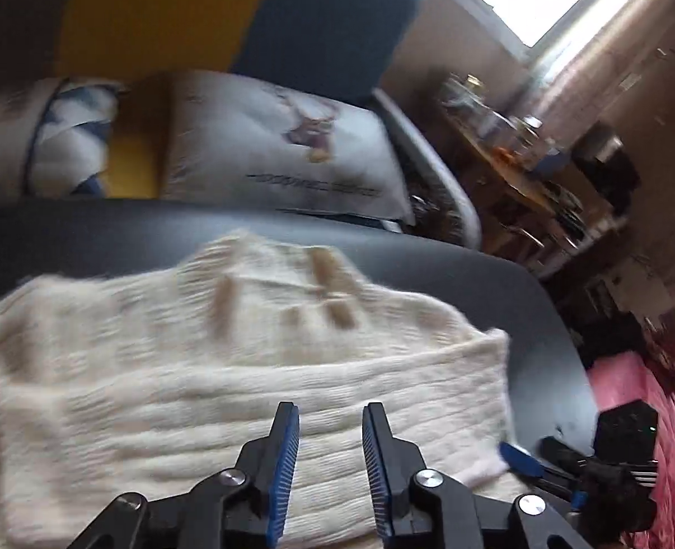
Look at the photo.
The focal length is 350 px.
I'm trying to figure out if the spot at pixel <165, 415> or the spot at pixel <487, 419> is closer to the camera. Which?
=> the spot at pixel <165, 415>
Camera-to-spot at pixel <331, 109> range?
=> 26.0 inches
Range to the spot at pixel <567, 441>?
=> 14.5 inches
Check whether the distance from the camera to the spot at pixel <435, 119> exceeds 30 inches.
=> yes
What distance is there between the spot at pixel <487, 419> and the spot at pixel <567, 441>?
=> 8.7 inches
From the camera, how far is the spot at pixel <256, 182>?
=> 21.9 inches
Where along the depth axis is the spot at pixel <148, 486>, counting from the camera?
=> 5.0 inches
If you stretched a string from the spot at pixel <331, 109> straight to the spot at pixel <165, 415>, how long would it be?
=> 25.9 inches
